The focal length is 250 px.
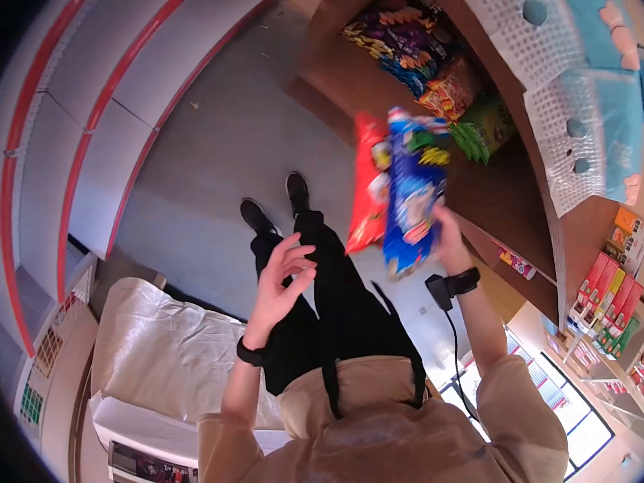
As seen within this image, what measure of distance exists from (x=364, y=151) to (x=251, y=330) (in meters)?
0.311

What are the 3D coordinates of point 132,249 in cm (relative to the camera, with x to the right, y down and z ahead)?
(-104.1, 5.0, 106.2)

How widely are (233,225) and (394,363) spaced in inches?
35.80

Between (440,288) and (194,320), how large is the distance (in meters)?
1.111

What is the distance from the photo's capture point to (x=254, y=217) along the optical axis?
1.095 metres

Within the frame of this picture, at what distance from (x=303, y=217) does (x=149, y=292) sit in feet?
2.698

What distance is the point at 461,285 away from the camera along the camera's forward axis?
1.250ft

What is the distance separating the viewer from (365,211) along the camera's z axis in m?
0.337

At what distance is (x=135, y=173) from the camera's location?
2.565 ft

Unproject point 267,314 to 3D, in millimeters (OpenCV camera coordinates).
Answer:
(-81, 107, 348)

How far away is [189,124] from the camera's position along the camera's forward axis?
867 mm

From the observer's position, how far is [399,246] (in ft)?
1.000

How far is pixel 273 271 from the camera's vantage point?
37.1 cm

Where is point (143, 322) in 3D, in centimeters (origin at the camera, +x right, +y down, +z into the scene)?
(-75.8, 34.1, 80.4)

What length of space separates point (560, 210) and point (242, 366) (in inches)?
18.34

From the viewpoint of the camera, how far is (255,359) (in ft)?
1.155

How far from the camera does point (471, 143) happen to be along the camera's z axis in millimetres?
534

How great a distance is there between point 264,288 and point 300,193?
772 millimetres
